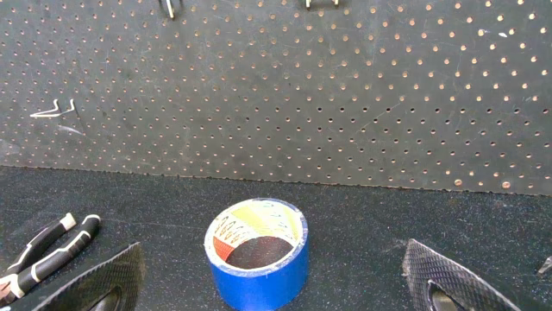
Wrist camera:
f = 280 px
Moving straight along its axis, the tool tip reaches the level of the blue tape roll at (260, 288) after 7 cm.
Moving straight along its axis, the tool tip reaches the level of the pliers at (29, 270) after 11 cm.
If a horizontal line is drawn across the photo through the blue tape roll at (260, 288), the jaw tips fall above it.
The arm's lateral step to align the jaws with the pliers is 24 cm to the left.
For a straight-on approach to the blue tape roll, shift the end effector 1 cm to the left and 12 cm down.
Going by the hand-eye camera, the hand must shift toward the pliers down.
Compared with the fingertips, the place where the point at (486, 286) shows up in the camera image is lower.
